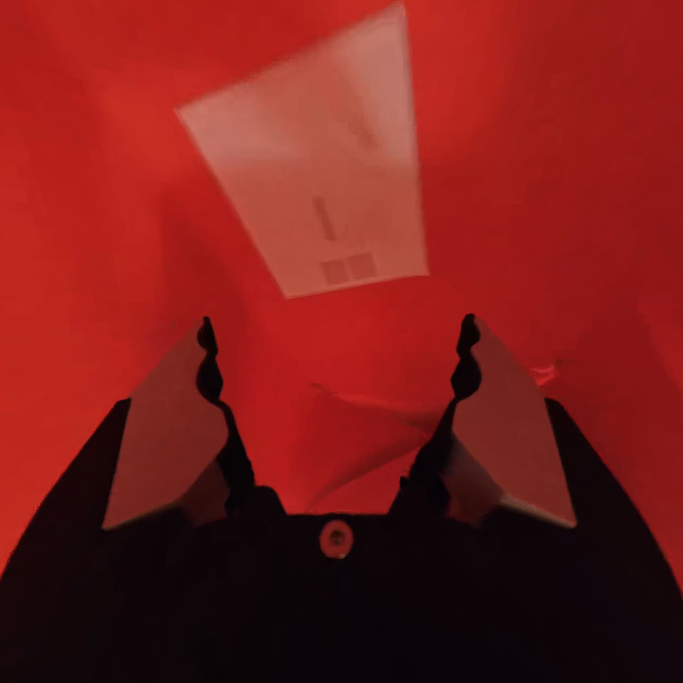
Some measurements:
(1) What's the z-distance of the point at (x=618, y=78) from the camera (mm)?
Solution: 146
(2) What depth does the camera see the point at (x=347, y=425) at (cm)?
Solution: 30.3
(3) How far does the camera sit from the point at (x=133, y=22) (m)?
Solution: 0.133
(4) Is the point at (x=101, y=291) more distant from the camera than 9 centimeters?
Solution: Yes.
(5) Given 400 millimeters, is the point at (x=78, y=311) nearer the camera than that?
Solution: Yes.
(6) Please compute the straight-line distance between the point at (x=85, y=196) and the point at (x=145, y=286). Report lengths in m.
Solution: 0.057
